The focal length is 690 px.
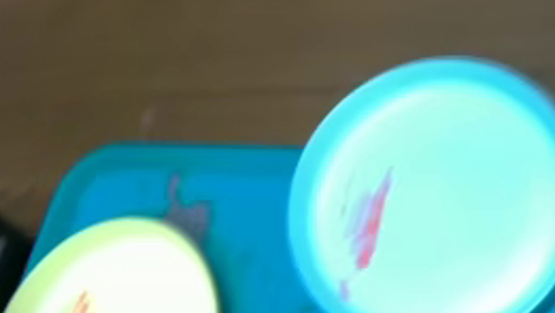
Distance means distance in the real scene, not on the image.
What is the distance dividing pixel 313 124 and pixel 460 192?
139 millimetres

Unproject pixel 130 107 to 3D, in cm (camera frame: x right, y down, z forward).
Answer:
(-12.3, -4.1, 61.8)

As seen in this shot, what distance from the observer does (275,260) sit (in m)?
0.478

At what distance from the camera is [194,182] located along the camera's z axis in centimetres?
54.4

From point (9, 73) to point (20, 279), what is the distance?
0.239 metres

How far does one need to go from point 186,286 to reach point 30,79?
0.308 meters

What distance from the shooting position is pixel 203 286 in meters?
0.484

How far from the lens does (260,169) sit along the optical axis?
1.701 feet

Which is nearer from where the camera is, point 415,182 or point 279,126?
point 415,182

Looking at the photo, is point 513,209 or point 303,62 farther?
point 303,62

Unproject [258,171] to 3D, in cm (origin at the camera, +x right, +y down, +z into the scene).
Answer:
(-1.2, 1.2, 52.0)

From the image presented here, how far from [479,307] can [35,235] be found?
14.71 inches

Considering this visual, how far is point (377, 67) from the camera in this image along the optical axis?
0.529 metres

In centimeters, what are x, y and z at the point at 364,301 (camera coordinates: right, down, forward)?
(5.6, 9.2, 43.0)

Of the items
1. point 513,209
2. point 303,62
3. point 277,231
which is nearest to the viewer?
point 513,209

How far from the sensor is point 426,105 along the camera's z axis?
1.500ft

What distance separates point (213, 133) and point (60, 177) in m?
0.146

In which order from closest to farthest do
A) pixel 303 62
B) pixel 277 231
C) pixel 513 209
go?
pixel 513 209 → pixel 277 231 → pixel 303 62

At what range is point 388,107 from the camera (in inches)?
18.46

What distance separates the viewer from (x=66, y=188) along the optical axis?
0.579 m

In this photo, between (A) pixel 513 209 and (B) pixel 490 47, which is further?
(B) pixel 490 47

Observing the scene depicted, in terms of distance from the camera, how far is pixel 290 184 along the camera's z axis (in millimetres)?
505

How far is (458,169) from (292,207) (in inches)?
4.39
